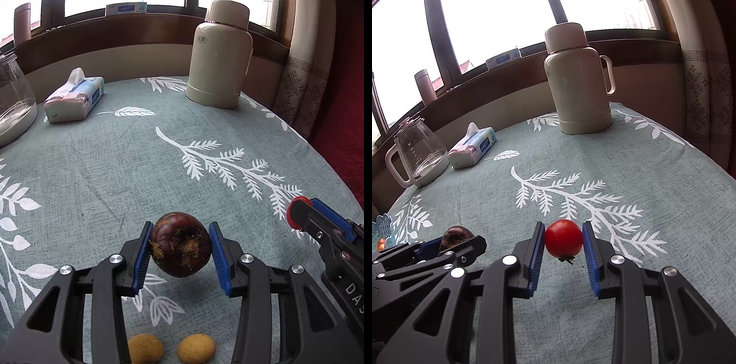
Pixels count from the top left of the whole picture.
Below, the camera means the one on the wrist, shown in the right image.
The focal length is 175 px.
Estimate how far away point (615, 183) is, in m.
0.217
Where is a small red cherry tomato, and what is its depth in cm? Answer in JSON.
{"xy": [564, 238], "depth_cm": 10.9}
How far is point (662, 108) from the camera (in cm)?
66.0
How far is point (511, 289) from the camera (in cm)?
6.4
